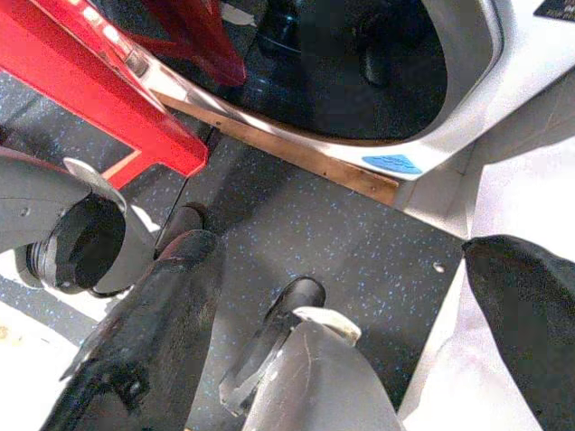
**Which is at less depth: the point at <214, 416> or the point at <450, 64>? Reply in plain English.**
The point at <450, 64>, by the look of it.

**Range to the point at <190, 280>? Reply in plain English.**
Depth: 7.0 centimetres.

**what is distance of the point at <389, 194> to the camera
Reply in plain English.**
Around 70.4 centimetres.

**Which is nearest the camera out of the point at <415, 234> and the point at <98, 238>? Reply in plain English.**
It's the point at <98, 238>.

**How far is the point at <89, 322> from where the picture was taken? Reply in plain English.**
It's about 65.3 centimetres away.

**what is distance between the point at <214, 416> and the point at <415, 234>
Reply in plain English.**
45.8 centimetres or so.

